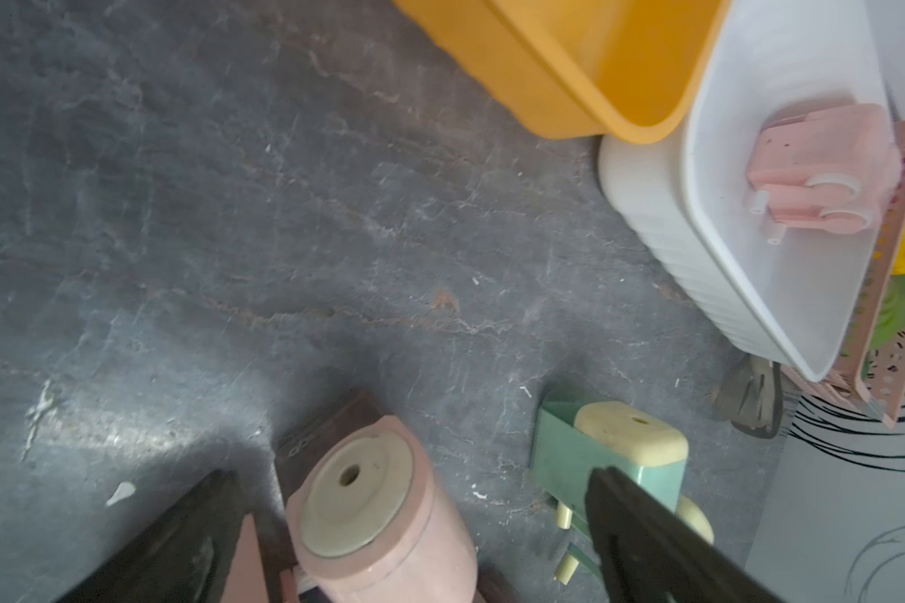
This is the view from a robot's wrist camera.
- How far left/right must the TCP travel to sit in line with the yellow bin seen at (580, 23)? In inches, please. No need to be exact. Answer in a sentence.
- To be in line with the yellow bin seen at (580, 23), the fingertips should slide 4 inches right.
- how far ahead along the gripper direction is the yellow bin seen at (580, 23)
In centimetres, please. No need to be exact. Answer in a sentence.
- Looking down the gripper's axis, the fingertips are behind the yellow bin seen at (580, 23) by 23 centimetres.
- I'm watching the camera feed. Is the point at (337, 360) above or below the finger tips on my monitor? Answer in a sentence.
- The point at (337, 360) appears above the finger tips in the picture.
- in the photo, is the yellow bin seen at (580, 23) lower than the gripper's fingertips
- No.
